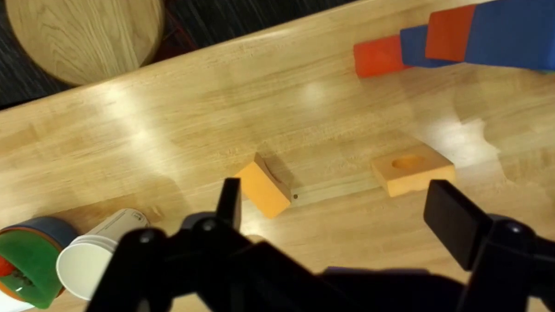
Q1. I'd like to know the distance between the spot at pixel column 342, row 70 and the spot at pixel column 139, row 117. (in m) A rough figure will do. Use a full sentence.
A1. The spot at pixel column 342, row 70 and the spot at pixel column 139, row 117 sit about 0.27 m from each other.

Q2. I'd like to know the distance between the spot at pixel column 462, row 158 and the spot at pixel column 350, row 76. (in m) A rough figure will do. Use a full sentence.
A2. The spot at pixel column 462, row 158 and the spot at pixel column 350, row 76 sit about 0.19 m from each other.

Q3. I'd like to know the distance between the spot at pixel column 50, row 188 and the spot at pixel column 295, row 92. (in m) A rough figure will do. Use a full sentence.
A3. The spot at pixel column 50, row 188 and the spot at pixel column 295, row 92 sit about 0.38 m from each other.

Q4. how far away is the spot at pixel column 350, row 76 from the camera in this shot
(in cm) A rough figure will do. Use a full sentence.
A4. The spot at pixel column 350, row 76 lies at roughly 42 cm from the camera.

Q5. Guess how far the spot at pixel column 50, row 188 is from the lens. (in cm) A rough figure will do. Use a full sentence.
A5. From the lens, the spot at pixel column 50, row 188 is about 49 cm away.

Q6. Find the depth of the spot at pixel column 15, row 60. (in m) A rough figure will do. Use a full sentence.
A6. The distance from the camera to the spot at pixel column 15, row 60 is 1.53 m.

